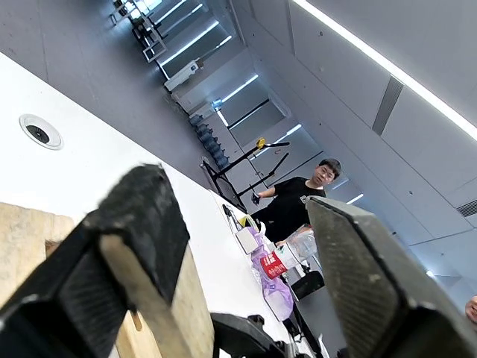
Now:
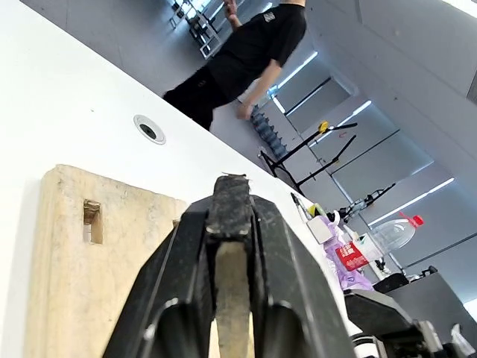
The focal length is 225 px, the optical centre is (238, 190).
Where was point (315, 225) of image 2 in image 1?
[244, 236]
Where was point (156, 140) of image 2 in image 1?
[48, 144]
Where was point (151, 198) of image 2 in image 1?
[17, 214]
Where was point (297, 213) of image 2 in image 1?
[227, 225]
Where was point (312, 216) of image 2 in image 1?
[242, 227]
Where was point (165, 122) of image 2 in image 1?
[66, 125]
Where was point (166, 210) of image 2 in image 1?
[38, 229]
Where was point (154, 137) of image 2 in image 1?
[46, 141]
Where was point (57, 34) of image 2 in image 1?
out of view
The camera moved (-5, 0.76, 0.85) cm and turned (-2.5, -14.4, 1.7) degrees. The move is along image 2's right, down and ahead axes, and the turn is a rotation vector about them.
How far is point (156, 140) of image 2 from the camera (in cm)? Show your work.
In image 1: (48, 144)
Lens distortion: small
Without the rotation = (48, 144) rotated by (2.5, 14.4, -1.7) degrees = (127, 146)
Shift in x = 127 − 156 = -29 px
Pixels from centre = 127 − 238 = -111 px
Depth = (focal length × move right − pixels from centre × move ahead) ÷ shift = (225 × (-5) − (-111) × 0.85) ÷ (-29) = (-1125 − (-94.35)) ÷ (-29) = -1030.65 ÷ (-29) = 35.5 cm
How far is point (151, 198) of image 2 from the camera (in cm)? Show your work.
In image 1: (17, 214)
Lens distortion: small
Without the rotation = (17, 214) rotated by (2.5, 14.4, -1.7) degrees = (109, 205)
Shift in x = 109 − 151 = -42 px
Pixels from centre = 109 − 238 = -129 px
Depth = (focal length × move right − pixels from centre × move ahead) ÷ shift = (225 × (-5) − (-129) × 0.85) ÷ (-42) = (-1125 − (-109.65)) ÷ (-42) = -1015.35 ÷ (-42) = 24.2 cm
